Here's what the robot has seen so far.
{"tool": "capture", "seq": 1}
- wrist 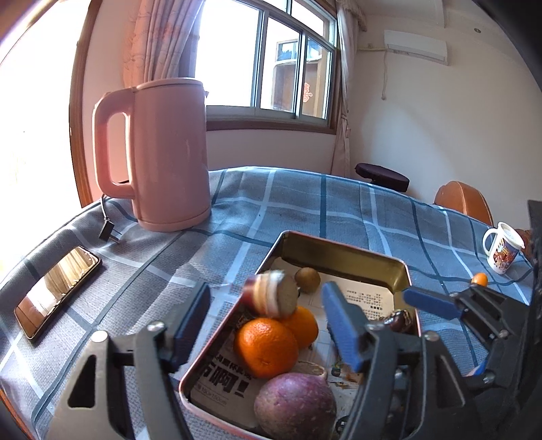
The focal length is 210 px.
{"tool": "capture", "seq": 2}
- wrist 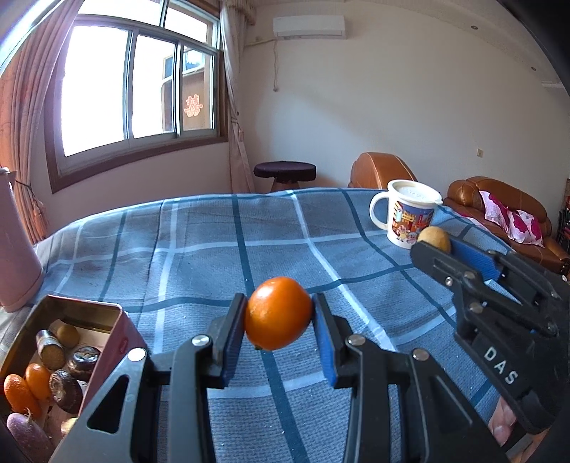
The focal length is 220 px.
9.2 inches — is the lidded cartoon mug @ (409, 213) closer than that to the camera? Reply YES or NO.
NO
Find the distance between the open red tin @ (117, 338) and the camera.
About 5 inches
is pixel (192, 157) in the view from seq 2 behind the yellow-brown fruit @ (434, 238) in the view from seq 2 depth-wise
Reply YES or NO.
YES
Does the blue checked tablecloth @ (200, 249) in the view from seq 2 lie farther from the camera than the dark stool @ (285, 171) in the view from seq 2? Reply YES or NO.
NO
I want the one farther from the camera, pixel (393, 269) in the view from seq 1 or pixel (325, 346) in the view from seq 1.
Pixel (393, 269) in the view from seq 1
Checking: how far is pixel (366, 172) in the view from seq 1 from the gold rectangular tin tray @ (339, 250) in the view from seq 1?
About 76 inches
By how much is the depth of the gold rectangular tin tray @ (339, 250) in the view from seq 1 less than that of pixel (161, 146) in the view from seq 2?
41 inches
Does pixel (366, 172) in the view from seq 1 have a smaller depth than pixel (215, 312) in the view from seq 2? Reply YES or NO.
NO
